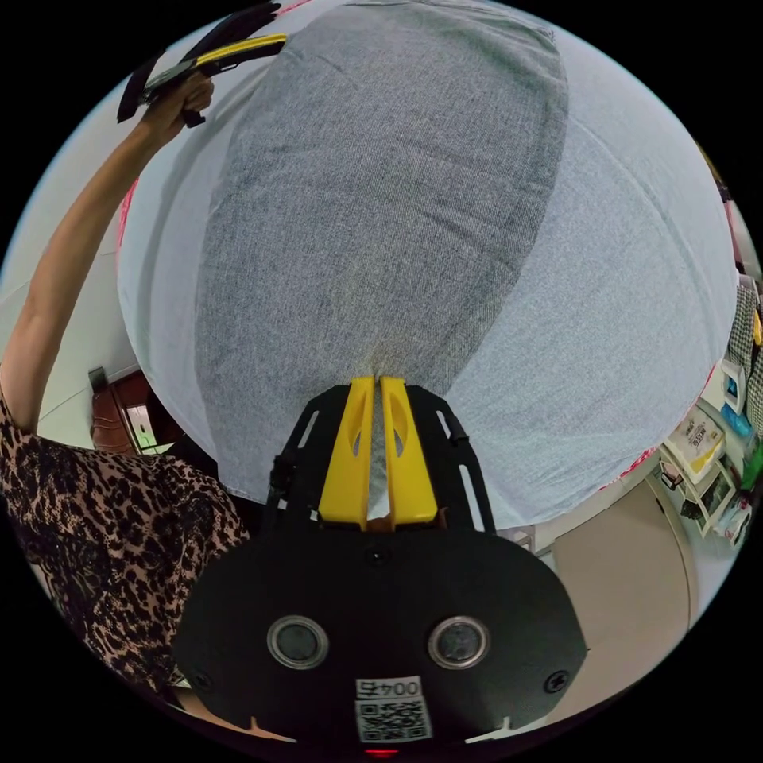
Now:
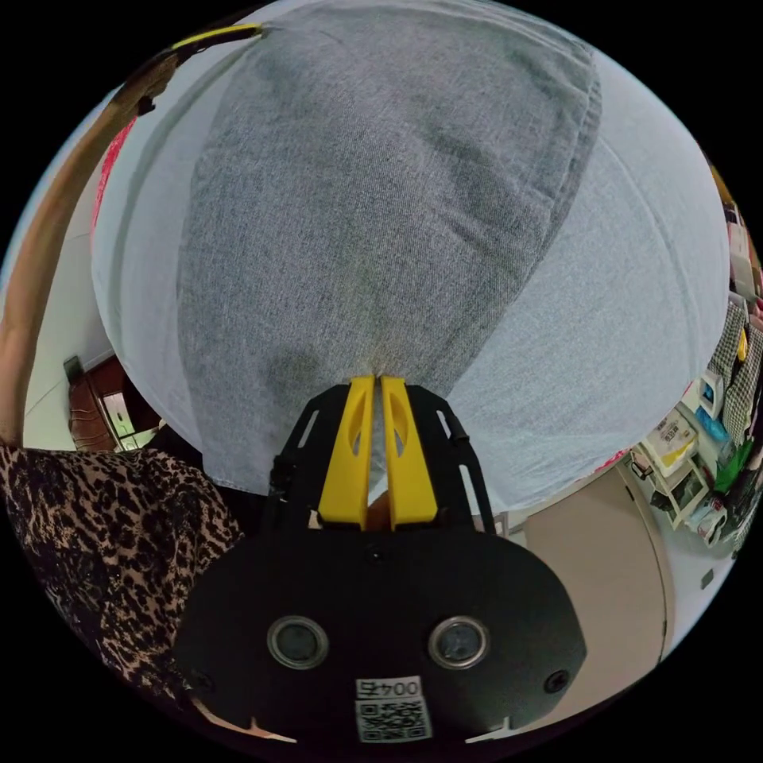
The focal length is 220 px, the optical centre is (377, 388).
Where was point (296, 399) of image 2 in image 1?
[300, 403]
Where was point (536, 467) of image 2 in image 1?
[554, 473]
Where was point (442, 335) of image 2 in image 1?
[440, 331]
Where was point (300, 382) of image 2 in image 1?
[304, 386]
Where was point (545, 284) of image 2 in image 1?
[538, 271]
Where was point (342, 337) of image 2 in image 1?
[343, 340]
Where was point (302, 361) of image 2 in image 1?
[306, 365]
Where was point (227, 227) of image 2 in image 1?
[239, 245]
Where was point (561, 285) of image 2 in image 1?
[555, 271]
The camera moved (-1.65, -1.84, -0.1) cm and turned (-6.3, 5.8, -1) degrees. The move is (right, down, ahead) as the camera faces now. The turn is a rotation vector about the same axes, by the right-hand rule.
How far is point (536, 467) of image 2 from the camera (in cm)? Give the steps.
In image 1: (554, 473)
Lens distortion: too large to triangulate
Depth ≈ 19.4 cm
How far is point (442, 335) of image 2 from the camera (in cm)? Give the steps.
In image 1: (440, 331)
Lens distortion: small
With the camera's turn undone = (440, 331) rotated by (6.3, -5.8, 1) degrees = (419, 307)
Parallax in y = 307 − 335 = -28 px
Pixels from centre = 307 − 388 = -81 px
Depth = (focal length × move down − pixels from centre × move ahead) ÷ parallax = (220 × (-1.84) − (-81) × (-0.1)) ÷ (-28) = (-404.8 − 8.1) ÷ (-28) = -412.9 ÷ (-28) = 14.7 cm
